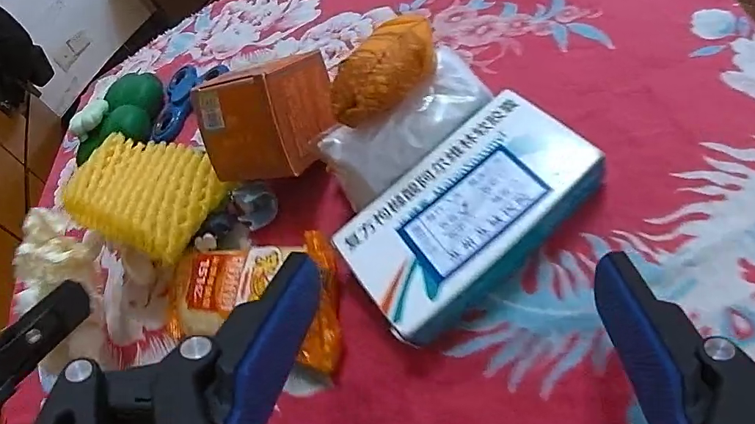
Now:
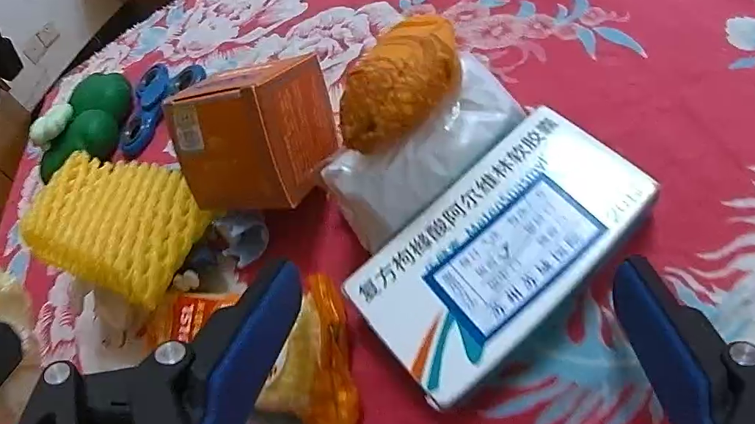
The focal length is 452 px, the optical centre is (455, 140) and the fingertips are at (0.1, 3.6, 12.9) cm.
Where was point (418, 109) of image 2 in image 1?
[392, 89]
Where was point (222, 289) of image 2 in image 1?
[235, 247]
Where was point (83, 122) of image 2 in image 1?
[118, 116]
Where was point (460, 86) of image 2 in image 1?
[434, 73]
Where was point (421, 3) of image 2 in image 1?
[418, 7]
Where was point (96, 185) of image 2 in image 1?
[129, 161]
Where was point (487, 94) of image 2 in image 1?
[459, 80]
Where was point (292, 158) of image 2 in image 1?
[296, 134]
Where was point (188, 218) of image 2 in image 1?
[206, 189]
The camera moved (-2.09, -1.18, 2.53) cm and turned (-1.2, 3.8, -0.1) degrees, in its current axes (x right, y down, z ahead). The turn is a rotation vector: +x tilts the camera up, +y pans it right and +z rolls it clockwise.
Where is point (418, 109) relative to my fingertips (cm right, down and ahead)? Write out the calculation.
Same point in image 1: (392, 89)
Lens distortion: small
Without the rotation = (392, 89) rotated by (1.2, -3.8, 0.1) degrees = (361, 79)
Shift in x = 361 - 418 = -57 px
Pixels from centre = 361 - 455 = -94 px
Depth = (focal length * move right - pixels from centre * move ahead) / shift = (452 * (-2.09) - (-94) * 2.53) / (-57) = (-944.68 - (-237.82)) / (-57) = -706.86 / (-57) = 12.4 cm
Right of the camera = (x - centre x) * depth / focal length = (418 - 455) * 12.4 / 452 = -1.0 cm
Down from the camera = (y - centre y) * depth / focal length = (109 - 140) * 12.4 / 452 = -0.9 cm
Offset = (right, down, depth) - fingertips = (-1.0, -0.9, 12.4) - (0.1, 3.6, 12.9) = (-1.1, -4.5, -0.5) cm
Between the fingers? no
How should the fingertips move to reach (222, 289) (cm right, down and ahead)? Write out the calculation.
Same point in image 1: (235, 247)
Lens distortion: too large to triangulate
Estimated depth ≈ 15.7 cm
Right of the camera ≈ -9.4 cm
Down from the camera ≈ 6.0 cm
Offset = (right, down, depth) - fingertips = (-9.4, 6.0, 15.7) - (0.1, 3.6, 12.9) = (-9.5, 2.4, 2.8) cm
Between the fingers? no
